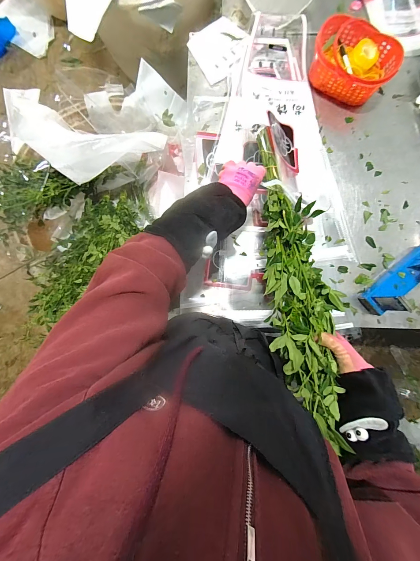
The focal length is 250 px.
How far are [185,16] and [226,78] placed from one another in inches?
27.04

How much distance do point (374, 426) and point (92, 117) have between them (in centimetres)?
120.4

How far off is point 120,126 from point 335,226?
887 mm

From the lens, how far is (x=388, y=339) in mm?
1409

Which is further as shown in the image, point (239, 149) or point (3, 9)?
point (3, 9)

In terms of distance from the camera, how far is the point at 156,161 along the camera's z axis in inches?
41.30

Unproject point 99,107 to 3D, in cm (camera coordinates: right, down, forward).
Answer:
(-39.4, -61.9, 88.3)

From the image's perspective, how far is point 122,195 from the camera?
1056 mm

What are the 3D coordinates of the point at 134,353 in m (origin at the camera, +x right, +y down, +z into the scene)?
(-0.076, 0.073, 0.247)

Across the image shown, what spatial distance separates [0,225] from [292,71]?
1.052 metres

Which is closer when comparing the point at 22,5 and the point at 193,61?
the point at 193,61

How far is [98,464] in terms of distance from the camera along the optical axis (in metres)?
0.160

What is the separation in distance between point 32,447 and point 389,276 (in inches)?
29.74

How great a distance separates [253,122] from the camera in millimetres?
648

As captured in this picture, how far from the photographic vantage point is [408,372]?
55.09 inches

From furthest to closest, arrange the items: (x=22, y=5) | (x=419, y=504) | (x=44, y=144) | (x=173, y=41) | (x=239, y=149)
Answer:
(x=22, y=5) > (x=173, y=41) > (x=44, y=144) > (x=239, y=149) > (x=419, y=504)

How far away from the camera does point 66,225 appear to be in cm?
102.2

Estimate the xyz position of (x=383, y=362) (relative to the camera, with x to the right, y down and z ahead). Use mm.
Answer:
(1011, 476, 1436)

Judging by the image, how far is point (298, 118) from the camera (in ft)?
2.153

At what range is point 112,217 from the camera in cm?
97.2

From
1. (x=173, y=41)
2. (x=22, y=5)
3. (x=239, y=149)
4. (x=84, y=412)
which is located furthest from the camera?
(x=22, y=5)

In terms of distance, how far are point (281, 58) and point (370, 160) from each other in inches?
14.35

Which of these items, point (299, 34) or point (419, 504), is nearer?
point (419, 504)
